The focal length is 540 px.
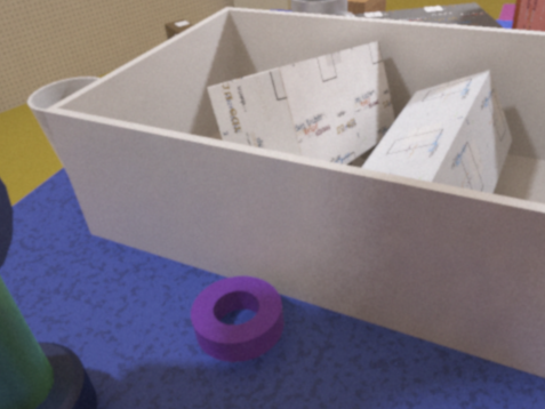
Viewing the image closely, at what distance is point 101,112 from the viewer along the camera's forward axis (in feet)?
1.50

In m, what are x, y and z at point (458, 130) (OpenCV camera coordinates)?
(0.134, -0.053, 0.384)

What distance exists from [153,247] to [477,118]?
0.918 feet

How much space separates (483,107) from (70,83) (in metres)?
0.39

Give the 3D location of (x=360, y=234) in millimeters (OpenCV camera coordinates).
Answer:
(54, 19, 329)

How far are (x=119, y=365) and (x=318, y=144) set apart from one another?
207 mm

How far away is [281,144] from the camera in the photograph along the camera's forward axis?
1.249 feet

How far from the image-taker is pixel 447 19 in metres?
0.67

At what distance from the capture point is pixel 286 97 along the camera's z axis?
36.6 cm

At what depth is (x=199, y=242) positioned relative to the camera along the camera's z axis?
413 millimetres

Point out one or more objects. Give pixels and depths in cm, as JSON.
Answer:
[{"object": "box", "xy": [310, 106], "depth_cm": 39.1}]

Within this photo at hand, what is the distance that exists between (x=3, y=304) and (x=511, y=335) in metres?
0.28

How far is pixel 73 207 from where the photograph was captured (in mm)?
522

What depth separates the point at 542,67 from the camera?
46.3 centimetres

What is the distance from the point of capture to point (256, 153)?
0.33 metres
